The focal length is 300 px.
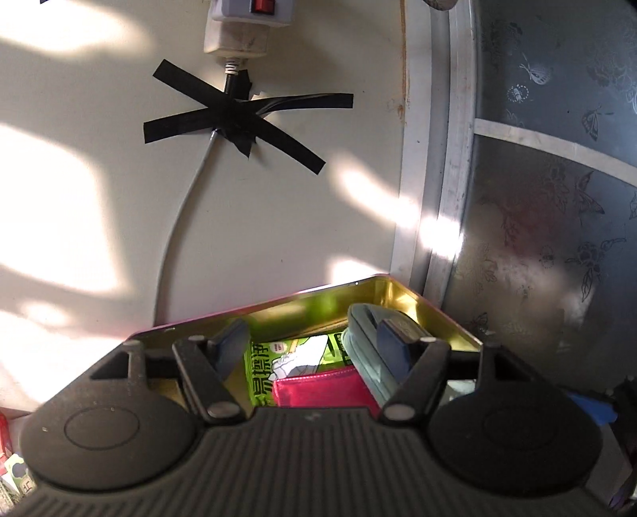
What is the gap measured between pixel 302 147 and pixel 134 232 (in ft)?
0.63

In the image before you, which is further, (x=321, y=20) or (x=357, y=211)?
(x=357, y=211)

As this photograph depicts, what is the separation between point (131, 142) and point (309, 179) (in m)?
0.20

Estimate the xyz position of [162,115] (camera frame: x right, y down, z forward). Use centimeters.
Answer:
(-12.7, -12.0, 21.0)

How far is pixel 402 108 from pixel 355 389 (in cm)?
36.6

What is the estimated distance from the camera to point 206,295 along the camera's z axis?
0.30 metres

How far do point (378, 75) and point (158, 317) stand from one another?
39.1 cm

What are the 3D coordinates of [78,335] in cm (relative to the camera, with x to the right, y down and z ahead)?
(-23.6, 8.1, 22.6)

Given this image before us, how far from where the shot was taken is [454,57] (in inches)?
12.32

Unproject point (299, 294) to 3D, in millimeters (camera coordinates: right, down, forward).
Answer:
(-12, 41, 317)

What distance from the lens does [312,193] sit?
34.0cm

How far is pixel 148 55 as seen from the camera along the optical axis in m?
0.18

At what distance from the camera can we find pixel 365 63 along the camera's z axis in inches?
12.16

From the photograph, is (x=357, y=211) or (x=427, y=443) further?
(x=357, y=211)

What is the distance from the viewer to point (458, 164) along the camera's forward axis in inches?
14.88

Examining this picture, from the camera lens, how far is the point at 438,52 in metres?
0.31

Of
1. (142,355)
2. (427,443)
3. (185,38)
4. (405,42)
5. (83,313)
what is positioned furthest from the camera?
(405,42)

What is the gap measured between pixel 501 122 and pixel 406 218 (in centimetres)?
20.9

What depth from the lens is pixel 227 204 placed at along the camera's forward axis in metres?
0.28

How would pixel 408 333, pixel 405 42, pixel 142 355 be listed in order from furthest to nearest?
1. pixel 405 42
2. pixel 408 333
3. pixel 142 355

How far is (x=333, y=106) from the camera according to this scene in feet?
1.01

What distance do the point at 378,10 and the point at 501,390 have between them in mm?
425

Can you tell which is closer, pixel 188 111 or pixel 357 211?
pixel 188 111
